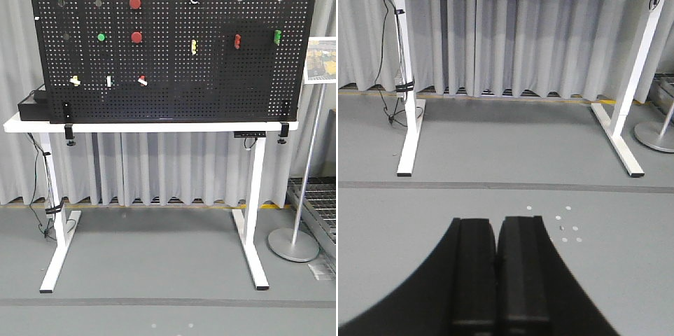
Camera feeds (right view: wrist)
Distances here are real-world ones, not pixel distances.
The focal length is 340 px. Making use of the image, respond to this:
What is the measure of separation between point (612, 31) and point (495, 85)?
0.713m

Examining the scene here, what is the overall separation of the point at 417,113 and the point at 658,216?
127.5cm

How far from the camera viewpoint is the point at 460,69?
198.1cm

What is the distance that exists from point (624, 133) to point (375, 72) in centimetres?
145.1

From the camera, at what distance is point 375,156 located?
1577 mm

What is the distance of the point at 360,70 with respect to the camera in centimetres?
189.5

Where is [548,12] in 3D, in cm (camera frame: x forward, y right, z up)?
(179.7, 22.6, 81.8)

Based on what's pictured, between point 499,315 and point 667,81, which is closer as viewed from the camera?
point 499,315

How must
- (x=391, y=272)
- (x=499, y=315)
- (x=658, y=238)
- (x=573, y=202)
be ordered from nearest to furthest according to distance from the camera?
(x=499, y=315) < (x=391, y=272) < (x=658, y=238) < (x=573, y=202)

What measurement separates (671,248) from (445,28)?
58.56 inches

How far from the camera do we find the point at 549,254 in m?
0.113

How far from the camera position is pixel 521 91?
2.083 meters

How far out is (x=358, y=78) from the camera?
1923 mm

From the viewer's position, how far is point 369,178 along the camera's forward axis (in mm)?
1461

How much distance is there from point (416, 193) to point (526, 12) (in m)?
1.100

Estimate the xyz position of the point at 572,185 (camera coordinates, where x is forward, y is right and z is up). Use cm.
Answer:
(152.5, 28.9, -7.8)

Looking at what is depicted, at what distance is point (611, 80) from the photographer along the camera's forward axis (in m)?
2.131

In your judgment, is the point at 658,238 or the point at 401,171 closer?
the point at 658,238

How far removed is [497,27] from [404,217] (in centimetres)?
112.1

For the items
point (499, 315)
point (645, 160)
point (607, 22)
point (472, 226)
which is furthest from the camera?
point (607, 22)

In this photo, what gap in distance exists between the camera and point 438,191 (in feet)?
4.696

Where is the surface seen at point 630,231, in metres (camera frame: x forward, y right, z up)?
(1.348, 0.475, -0.243)

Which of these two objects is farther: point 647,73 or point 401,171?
point 647,73
